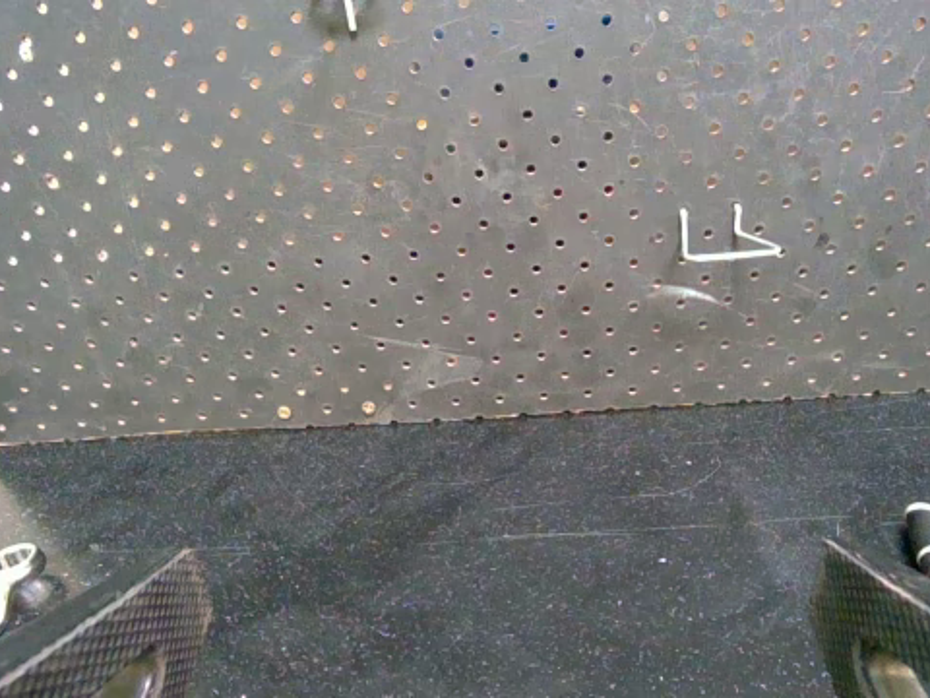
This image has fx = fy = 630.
The wrench at (16, 563) stays where it is. Does the pegboard at (258, 220) need to move up or down in the image to get there?
Answer:
down
The wrench at (16, 563) is the destination. Which way should the pegboard at (258, 220) be pushed: left or right?
Answer:
left
Assess: does a 300 millimeters forward motion of the gripper take the fingertips past the wrench at (16, 563)?
Answer:
Yep.
